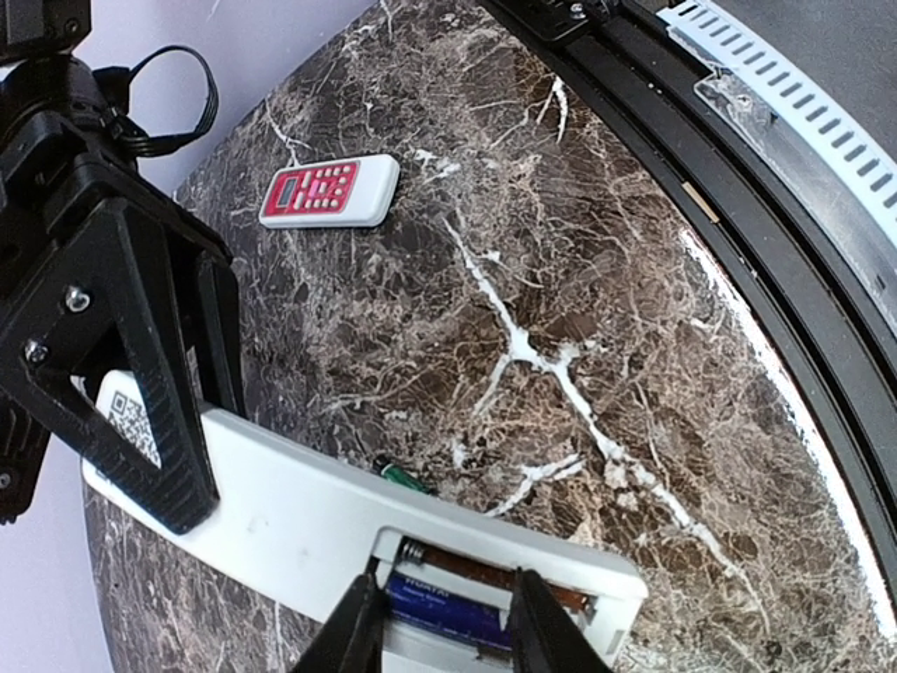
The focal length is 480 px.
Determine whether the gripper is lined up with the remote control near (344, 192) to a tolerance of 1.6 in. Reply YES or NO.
NO

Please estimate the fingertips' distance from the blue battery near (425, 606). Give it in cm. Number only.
0.6

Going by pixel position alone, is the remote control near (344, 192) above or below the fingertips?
above

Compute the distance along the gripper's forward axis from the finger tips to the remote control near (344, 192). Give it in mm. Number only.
283

